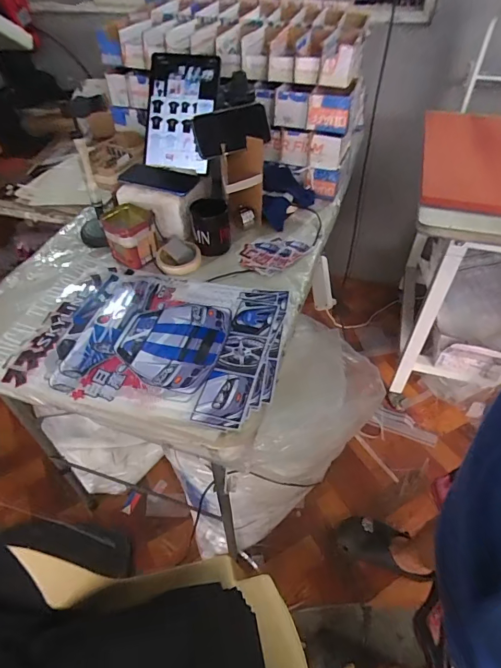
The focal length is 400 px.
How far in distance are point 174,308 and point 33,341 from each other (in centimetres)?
25.6

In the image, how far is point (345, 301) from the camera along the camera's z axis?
1859 mm

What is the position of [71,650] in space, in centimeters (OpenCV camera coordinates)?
(-25.2, 44.6, 56.0)

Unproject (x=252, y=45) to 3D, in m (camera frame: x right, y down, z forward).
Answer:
(0.004, -0.644, 0.887)

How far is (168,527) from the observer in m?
1.23

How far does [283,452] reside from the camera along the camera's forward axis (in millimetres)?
812

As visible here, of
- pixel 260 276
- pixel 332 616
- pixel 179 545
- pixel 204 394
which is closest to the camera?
pixel 204 394

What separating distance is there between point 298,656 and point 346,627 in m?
0.44

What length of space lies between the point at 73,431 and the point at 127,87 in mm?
911

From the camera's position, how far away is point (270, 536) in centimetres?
117.4

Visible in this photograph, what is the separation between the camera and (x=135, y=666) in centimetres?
53.4

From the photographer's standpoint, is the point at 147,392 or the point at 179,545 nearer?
the point at 147,392

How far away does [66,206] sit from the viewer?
41.13 inches

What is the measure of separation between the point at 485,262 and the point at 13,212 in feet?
5.21

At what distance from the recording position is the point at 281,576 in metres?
1.11

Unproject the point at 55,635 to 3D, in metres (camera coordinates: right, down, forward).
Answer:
(-0.285, 0.441, 0.580)

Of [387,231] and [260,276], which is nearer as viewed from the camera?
[260,276]

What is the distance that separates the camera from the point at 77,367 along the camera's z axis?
668mm

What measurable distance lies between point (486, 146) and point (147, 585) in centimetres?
151.8

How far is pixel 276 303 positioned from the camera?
76.0cm

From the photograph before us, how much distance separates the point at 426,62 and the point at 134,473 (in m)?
1.64

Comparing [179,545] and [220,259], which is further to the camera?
[179,545]

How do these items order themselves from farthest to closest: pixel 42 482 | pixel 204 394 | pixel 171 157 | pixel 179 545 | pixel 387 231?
1. pixel 387 231
2. pixel 42 482
3. pixel 179 545
4. pixel 171 157
5. pixel 204 394
